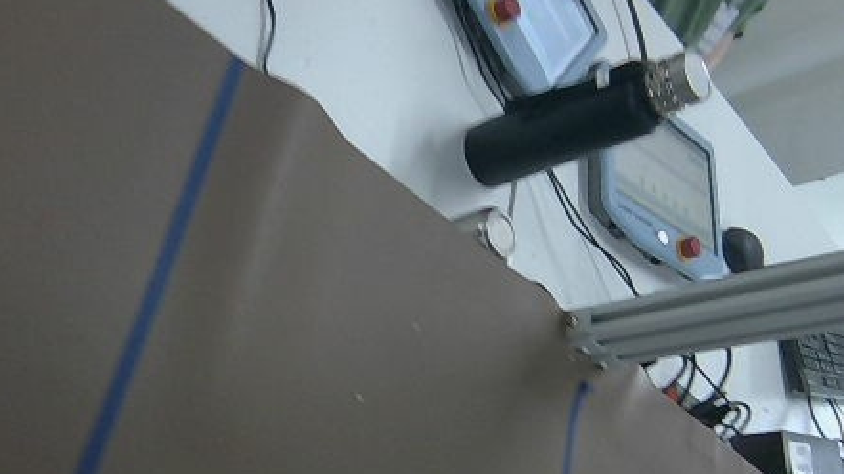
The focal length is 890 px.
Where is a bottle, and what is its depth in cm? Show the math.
Location: (546, 129)
Edge pixels: (467, 159), (707, 69)
Size in the image = sqrt((707 - 467)**2 + (159 - 69)**2) = 256 px
Real size ~ 22.9 cm
Distance = focal length * real size / size in the image = 890 * 22.9 / 256 = 79.6 cm
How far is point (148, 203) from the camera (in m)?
0.469
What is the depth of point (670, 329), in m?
0.699
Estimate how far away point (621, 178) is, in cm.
106.7
